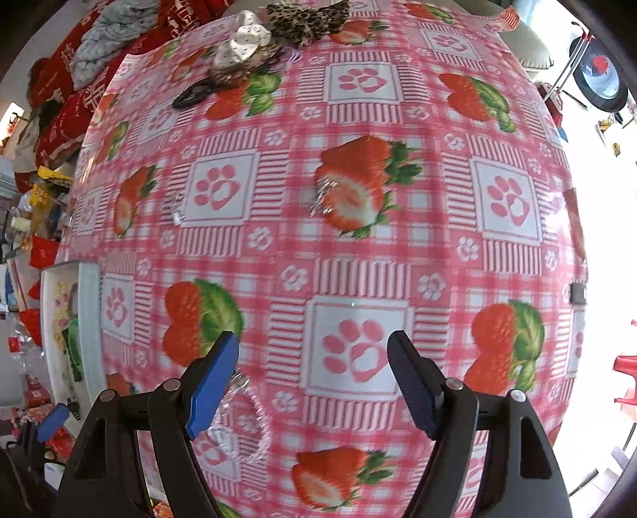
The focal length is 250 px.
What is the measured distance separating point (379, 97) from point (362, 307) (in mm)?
190

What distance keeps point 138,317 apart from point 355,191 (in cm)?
23.6

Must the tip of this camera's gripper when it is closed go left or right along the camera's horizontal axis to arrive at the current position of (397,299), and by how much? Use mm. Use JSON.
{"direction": "right", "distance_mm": 57}

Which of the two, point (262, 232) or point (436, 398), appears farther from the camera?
point (262, 232)

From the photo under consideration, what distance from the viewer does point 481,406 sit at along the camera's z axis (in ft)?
0.193

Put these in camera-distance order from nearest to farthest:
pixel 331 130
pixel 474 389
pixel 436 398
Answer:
pixel 436 398, pixel 474 389, pixel 331 130

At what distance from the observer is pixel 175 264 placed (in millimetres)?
198

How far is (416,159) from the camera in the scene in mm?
168

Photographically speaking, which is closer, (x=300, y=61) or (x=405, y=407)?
(x=405, y=407)

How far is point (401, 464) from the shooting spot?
0.144 m

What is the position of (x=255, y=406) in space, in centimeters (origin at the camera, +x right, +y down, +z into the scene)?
(-4.5, 10.7, 17.1)

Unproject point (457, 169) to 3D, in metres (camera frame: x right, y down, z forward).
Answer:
(0.117, -0.083, 0.160)

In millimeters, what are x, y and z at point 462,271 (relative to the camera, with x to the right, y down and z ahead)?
(109, 0, 153)

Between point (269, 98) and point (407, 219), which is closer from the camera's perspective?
point (407, 219)

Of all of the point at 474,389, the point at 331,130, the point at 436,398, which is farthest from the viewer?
the point at 331,130

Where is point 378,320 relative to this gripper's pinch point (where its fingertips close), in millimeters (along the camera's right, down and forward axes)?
(45, -4, 33)

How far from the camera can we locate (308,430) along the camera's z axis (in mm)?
161

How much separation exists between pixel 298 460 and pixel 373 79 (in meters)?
0.356

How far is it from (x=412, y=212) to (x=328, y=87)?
0.499ft

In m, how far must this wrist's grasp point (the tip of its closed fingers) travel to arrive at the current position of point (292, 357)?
0.051

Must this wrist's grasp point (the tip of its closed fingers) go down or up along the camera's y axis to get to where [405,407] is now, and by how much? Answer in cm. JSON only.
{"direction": "down", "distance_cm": 6.3}

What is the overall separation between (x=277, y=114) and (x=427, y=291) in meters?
0.203

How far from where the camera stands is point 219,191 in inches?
7.76

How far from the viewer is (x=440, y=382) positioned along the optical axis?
6.9 centimetres

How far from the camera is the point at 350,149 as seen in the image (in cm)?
17.9

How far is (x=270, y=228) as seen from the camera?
0.605 feet

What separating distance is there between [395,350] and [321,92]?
0.760 feet
